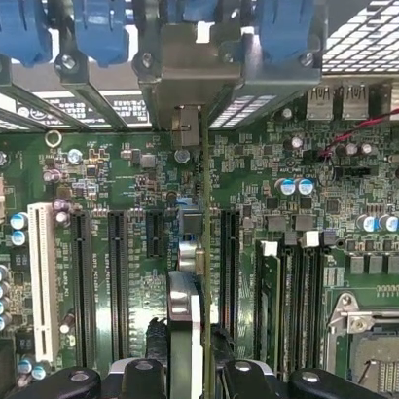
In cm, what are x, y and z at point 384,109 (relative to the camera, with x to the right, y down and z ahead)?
(8.9, -4.3, 19.5)

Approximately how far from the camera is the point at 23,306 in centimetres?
20.7

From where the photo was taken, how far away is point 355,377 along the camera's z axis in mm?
225

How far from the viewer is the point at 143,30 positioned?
0.097 m

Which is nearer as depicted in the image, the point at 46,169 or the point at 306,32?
the point at 306,32

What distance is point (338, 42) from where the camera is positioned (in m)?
0.137

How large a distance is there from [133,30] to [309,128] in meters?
0.138

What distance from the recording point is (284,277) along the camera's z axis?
0.714 ft

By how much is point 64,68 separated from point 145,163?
11.1 centimetres

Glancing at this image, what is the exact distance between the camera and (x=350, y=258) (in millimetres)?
219

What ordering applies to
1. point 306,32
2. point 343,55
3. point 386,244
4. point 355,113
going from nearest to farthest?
point 306,32 < point 343,55 < point 355,113 < point 386,244

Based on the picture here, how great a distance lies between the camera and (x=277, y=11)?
0.087m

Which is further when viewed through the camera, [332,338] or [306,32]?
[332,338]

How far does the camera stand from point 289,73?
10.2cm

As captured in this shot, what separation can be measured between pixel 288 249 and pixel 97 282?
0.106m

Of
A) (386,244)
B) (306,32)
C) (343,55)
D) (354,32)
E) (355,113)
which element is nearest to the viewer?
(306,32)

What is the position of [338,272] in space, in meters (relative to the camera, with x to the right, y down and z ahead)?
(0.078, 0.042, 0.221)

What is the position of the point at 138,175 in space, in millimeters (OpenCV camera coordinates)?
(-33, -13, 209)

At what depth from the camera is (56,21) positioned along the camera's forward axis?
3.59 inches

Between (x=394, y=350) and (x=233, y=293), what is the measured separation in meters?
0.100

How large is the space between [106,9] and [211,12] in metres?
0.026

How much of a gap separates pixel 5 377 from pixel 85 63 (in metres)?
0.179

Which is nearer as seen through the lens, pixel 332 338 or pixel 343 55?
pixel 343 55
